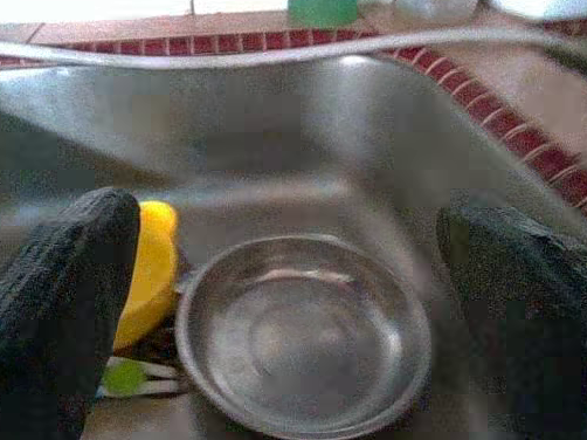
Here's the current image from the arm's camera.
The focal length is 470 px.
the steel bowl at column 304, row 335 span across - 0.152 m
